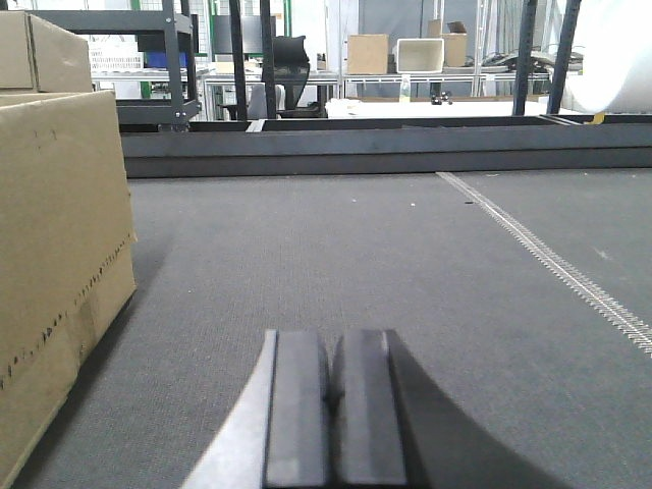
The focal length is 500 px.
Q: What depth does the camera see the spot at pixel <28, 429> at? No need to be exact.
A: 0.29 m
Q: What's the straight distance from the spot at pixel <126, 341> over to the spot at pixel <445, 199>? No need to be exact.
A: 0.53 m
Q: How far is the spot at pixel <10, 176> from me, looking through this camera? No need to be exact.
A: 0.28 m
Q: State how much farther from the camera the spot at pixel <445, 199> is than the spot at pixel <41, 216>. No need to be exact.
A: 0.48 m
Q: Guess how far the spot at pixel <59, 122> is from the lens. No need to be exact.
A: 0.34 m
Q: Checking: how far is the spot at pixel <59, 122> from the spot at pixel <28, 429>? No need to be exact.
A: 0.19 m
Q: I'd like the distance from the camera to the spot at pixel <126, 341>. No need to be exact.
A: 0.42 m
